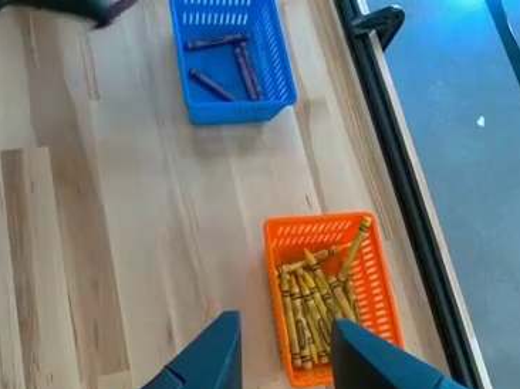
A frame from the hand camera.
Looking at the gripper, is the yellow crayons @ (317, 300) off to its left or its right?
Right, judging by the image.
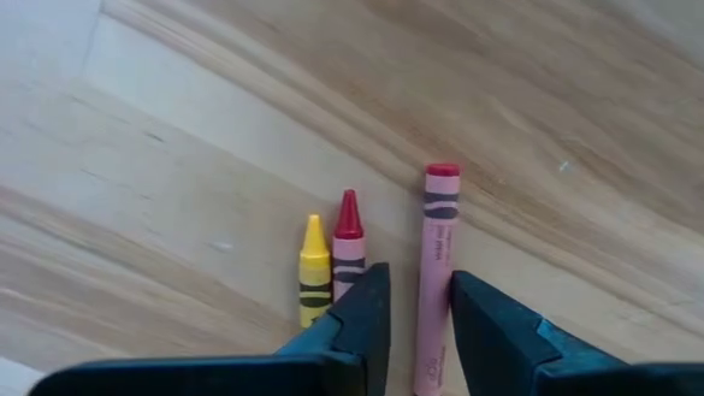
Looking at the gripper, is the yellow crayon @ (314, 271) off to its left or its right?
Left, judging by the image.
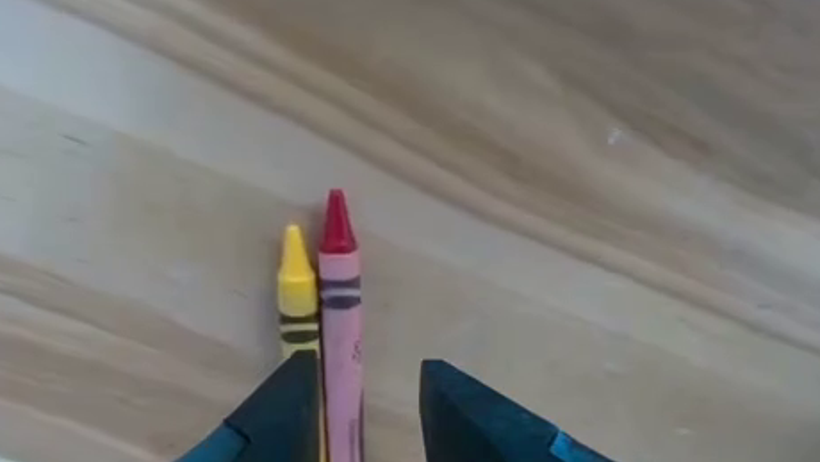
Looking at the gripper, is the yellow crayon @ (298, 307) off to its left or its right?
Left, judging by the image.
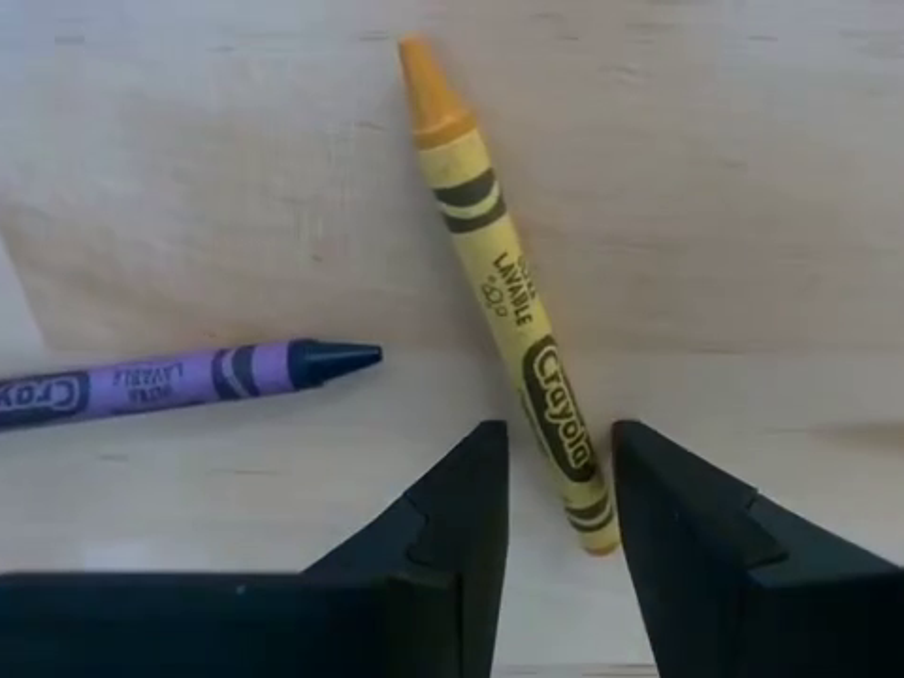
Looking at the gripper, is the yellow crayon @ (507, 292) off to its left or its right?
Left, judging by the image.
